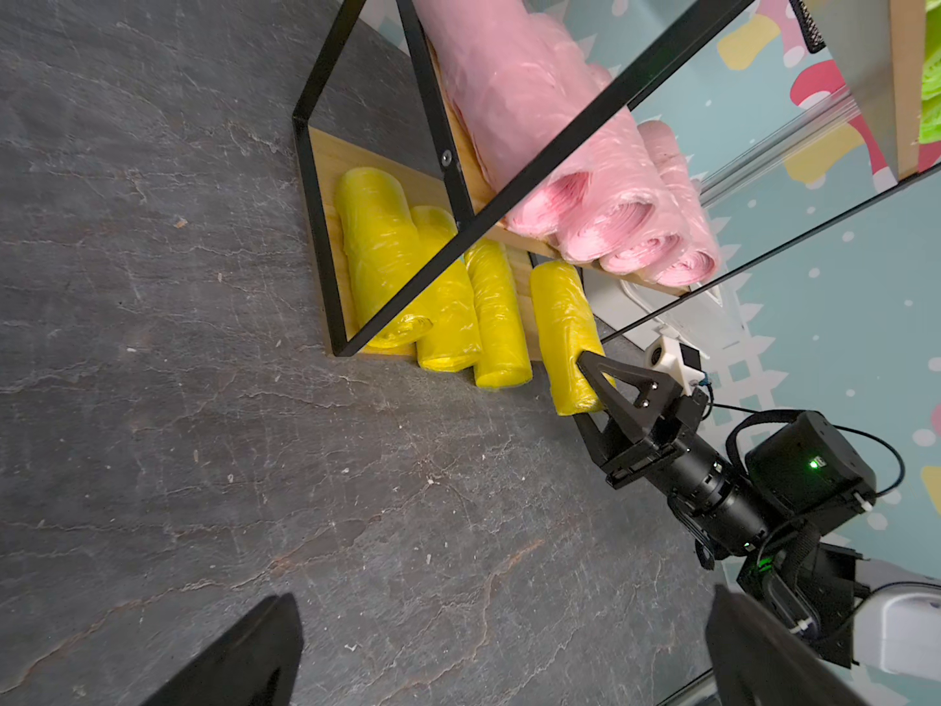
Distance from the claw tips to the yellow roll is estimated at 30 cm.
